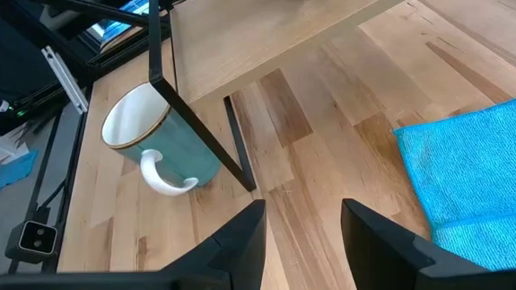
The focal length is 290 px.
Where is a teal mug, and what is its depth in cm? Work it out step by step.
Position in the image: (135, 116)
Opposite edges: (117, 102), (196, 186)
Size in pixels = √((196 - 117)² + (186 - 102)²) = 115 px
Real size ≈ 13.4 cm
Depth = focal length × real size / size in pixels = 290 × 13.4 / 115 = 33.8 cm
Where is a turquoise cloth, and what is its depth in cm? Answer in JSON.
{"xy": [483, 155], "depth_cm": 26.9}
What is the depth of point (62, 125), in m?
2.555
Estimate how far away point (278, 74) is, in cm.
44.9
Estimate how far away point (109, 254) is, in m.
0.382
